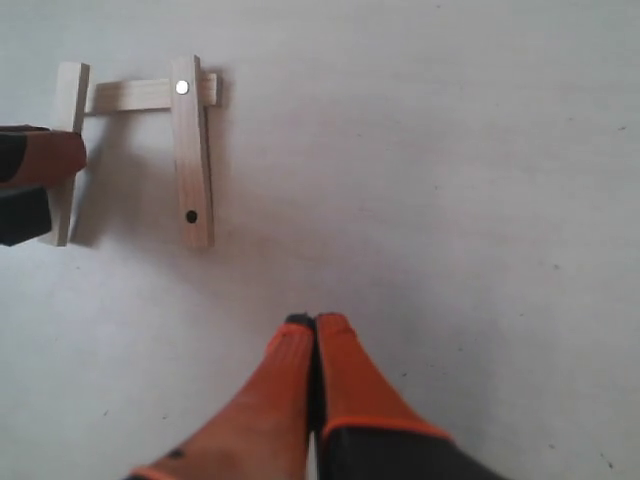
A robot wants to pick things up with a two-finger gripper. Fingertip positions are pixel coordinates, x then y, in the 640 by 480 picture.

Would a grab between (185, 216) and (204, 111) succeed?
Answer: No

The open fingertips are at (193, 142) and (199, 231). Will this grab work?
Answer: No

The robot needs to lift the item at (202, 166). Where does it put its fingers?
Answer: [[166, 157], [224, 152]]

